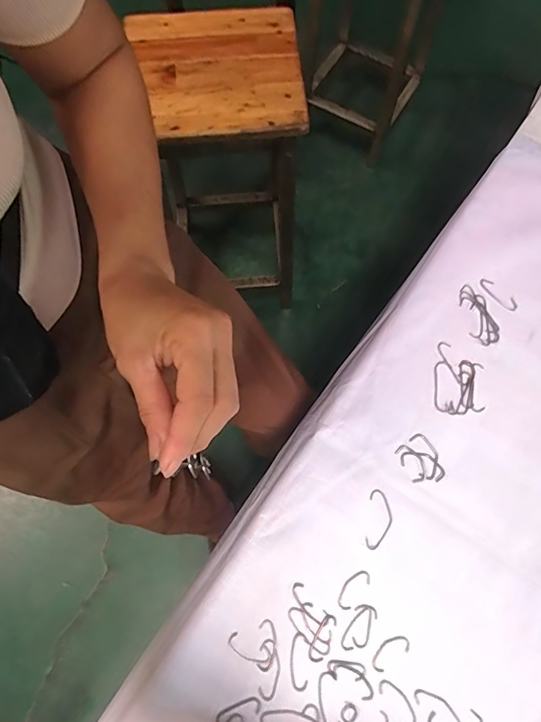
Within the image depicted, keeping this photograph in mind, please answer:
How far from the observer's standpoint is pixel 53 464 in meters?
0.498

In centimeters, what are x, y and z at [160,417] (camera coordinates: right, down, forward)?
(-6.1, 3.1, 23.5)

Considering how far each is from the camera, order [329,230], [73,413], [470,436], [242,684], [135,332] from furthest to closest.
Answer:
[329,230], [73,413], [470,436], [242,684], [135,332]

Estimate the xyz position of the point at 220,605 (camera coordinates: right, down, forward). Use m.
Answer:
(-0.039, 0.188, 0.328)

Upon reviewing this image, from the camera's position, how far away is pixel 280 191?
82.5cm

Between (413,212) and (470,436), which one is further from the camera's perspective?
(413,212)

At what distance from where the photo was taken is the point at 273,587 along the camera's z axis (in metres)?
0.330

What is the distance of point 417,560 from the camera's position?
0.335 m

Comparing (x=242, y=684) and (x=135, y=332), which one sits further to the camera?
(x=242, y=684)

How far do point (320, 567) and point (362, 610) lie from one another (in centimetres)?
4.4

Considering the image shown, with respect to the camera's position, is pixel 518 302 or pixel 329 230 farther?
pixel 329 230

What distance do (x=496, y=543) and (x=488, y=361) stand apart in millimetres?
152

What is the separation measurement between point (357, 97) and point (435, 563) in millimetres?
1531

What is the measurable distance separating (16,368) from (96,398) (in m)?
0.165

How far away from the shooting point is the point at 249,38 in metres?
0.735

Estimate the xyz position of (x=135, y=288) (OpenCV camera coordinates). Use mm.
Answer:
(-79, -43, 248)

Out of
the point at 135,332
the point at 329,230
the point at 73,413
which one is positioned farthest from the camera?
the point at 329,230

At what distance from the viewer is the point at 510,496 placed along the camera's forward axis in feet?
1.151

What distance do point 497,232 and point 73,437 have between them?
0.516 m

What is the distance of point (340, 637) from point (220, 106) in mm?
735

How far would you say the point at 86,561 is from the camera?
1074 mm

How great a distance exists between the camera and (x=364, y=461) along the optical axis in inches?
14.12

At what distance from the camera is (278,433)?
0.577m
